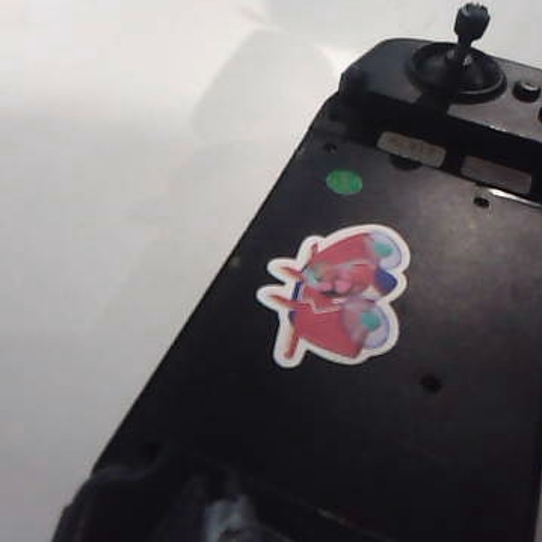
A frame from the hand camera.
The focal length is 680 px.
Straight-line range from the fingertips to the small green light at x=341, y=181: 4.6in.
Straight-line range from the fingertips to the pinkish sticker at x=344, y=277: 3.3in.
